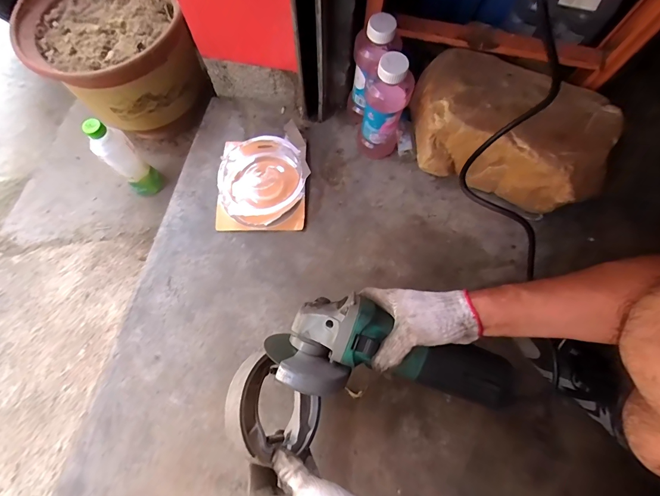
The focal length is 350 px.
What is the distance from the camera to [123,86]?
61.2 centimetres

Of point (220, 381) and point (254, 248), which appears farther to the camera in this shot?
point (254, 248)

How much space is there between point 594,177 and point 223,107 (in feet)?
2.169

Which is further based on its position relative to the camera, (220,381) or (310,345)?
(220,381)

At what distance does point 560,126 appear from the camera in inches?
20.76

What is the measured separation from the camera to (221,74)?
2.160ft

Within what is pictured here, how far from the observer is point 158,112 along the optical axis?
688 millimetres

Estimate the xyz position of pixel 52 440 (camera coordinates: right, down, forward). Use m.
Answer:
(-0.420, 0.291, 0.525)

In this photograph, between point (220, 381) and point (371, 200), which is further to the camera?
point (371, 200)

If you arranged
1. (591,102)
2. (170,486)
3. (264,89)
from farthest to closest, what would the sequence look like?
(264,89) > (591,102) > (170,486)

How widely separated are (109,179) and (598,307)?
2.903 ft

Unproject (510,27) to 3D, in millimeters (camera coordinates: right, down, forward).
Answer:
(370, -452, 712)

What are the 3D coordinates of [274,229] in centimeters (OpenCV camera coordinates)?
(-9.6, -3.3, 60.3)

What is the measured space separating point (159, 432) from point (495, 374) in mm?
469

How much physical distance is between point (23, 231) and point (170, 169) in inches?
12.80

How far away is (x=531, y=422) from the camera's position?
0.513m

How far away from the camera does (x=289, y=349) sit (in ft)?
1.313

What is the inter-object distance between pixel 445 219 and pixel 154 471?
1.962 feet

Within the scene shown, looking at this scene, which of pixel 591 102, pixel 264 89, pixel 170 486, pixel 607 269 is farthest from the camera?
pixel 264 89

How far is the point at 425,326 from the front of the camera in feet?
1.170

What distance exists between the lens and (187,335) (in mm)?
551

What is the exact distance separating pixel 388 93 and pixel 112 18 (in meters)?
0.550

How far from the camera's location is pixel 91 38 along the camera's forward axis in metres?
0.624
